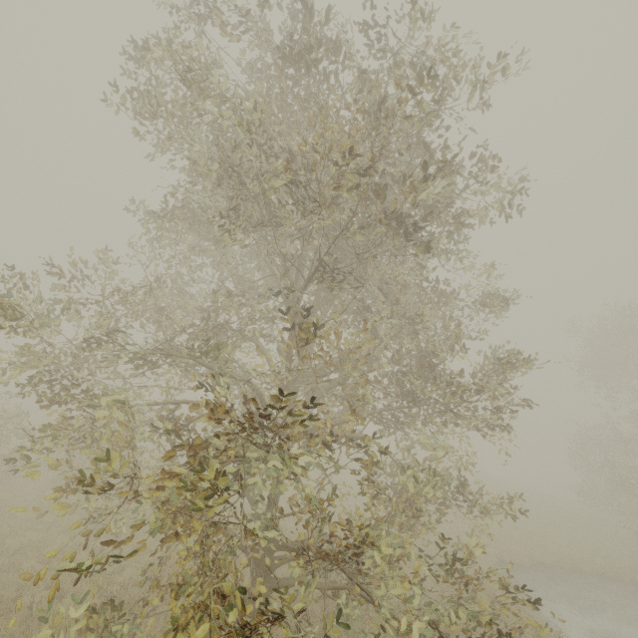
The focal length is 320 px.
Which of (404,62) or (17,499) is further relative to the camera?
(17,499)

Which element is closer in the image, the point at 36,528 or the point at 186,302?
the point at 186,302

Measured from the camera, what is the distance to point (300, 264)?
8438mm

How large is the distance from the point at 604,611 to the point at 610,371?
795 inches

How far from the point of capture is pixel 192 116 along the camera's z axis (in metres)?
6.14

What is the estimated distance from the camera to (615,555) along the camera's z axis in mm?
19109

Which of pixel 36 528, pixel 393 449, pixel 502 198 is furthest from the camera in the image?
pixel 393 449

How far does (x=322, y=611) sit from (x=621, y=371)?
2921cm

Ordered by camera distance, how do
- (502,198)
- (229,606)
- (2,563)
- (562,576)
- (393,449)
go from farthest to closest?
1. (393,449)
2. (562,576)
3. (2,563)
4. (502,198)
5. (229,606)

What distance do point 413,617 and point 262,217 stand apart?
6260 millimetres

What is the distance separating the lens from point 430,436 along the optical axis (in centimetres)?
782

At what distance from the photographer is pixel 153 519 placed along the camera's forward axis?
409cm

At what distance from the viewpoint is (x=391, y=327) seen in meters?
8.75

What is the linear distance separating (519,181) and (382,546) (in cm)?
643

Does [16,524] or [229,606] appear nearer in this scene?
[229,606]

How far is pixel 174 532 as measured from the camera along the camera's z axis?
350 centimetres

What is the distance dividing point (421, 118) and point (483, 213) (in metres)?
2.78

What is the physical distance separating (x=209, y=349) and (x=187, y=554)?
336 cm

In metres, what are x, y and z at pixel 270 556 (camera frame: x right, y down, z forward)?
(-1.06, 5.23, 7.02)

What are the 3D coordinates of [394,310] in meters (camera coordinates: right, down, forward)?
(1.84, -0.21, 7.81)

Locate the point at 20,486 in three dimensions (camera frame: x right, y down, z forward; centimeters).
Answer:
(-1428, 803, 1526)

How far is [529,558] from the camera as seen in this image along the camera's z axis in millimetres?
16672
